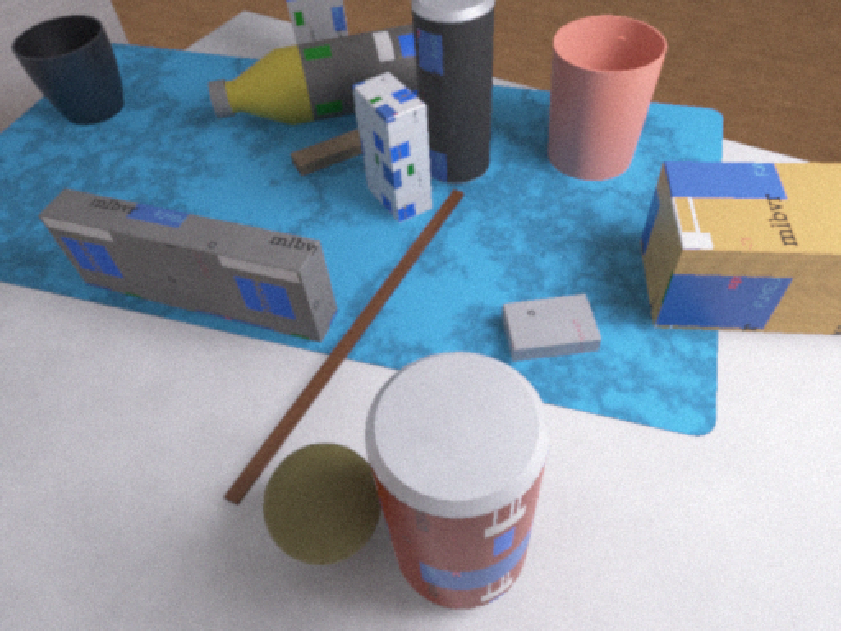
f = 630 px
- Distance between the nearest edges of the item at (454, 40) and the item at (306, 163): 44 mm
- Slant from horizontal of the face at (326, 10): 90°
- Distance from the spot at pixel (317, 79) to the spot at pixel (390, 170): 132 mm
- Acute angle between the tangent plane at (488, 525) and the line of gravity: 0°
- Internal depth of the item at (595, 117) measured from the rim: 83 mm
